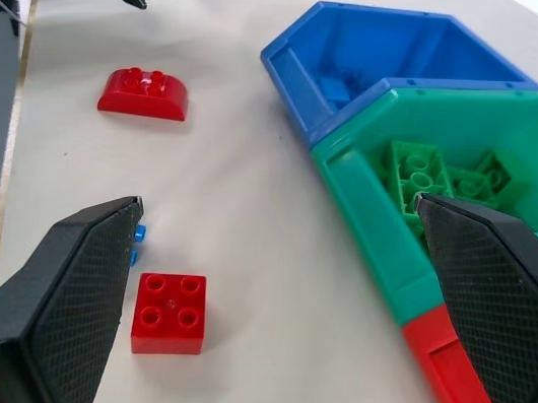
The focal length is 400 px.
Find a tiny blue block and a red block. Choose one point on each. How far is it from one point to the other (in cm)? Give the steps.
Tiny blue block: at (343, 54), depth ≈ 34.1 cm
Red block: at (170, 308), depth ≈ 18.1 cm
Offset across the image ≈ 19.6 cm
Depth offset = 34.1 − 18.1 = 16.0 cm
Straight-line distance = √(offset across the image² + depth offset²) = √(19.6² + 16.0²) = 25.3 cm
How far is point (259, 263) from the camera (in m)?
0.23
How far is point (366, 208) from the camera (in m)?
0.22
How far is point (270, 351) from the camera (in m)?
0.19
